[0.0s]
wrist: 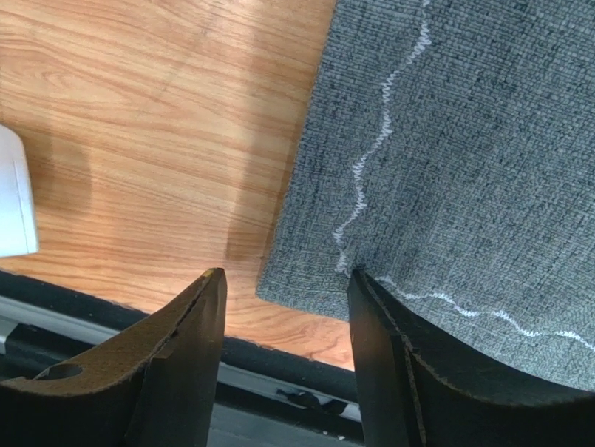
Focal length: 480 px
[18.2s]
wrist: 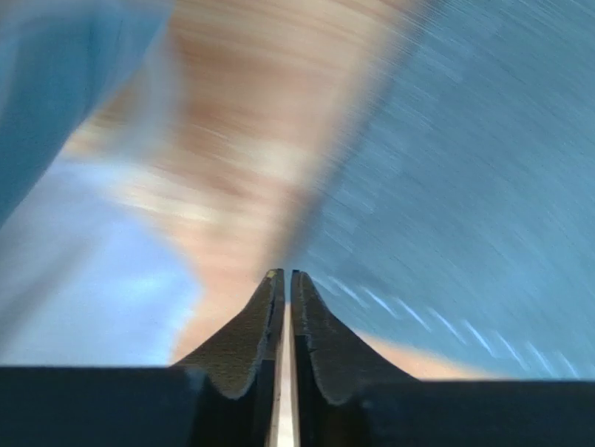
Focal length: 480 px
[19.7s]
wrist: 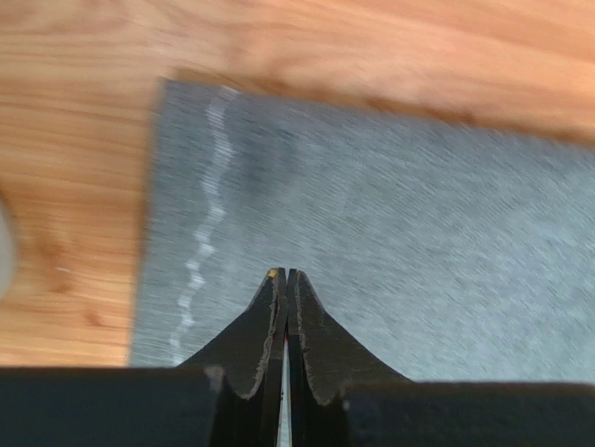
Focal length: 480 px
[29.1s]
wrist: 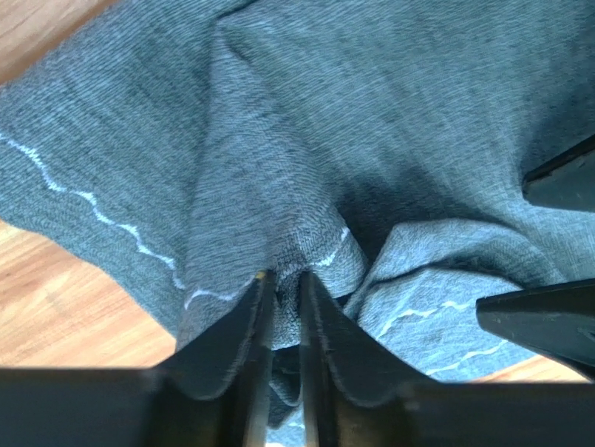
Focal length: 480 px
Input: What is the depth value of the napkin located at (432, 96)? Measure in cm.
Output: 15.6 cm
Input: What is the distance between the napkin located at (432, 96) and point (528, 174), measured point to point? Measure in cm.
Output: 5.2 cm
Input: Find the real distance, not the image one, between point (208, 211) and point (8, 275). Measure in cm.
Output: 8.7 cm
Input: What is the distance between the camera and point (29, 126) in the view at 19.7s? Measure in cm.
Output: 16.8 cm
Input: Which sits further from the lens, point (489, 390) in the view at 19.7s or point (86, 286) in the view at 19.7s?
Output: point (86, 286) in the view at 19.7s
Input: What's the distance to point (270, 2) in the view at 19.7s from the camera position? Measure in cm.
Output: 15.5 cm
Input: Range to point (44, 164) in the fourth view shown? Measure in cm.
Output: 13.5 cm
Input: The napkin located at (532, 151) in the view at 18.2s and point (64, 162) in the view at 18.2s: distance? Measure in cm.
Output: 22.1 cm
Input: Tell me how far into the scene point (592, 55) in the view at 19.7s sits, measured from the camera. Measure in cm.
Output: 17.1 cm
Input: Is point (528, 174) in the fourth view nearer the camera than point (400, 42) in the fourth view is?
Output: no
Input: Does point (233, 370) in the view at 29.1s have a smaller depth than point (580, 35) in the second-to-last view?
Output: yes
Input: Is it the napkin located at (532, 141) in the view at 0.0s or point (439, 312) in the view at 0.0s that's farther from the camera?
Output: point (439, 312) in the view at 0.0s
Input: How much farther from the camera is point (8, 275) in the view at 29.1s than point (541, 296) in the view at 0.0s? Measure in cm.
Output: 3.3 cm
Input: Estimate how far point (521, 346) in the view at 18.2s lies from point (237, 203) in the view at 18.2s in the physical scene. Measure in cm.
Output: 18.5 cm
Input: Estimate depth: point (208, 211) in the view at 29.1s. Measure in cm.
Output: 15.9 cm
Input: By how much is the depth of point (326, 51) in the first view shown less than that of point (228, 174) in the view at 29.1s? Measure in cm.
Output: 3.4 cm
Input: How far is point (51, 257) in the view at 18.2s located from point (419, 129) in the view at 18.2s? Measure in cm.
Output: 19.0 cm
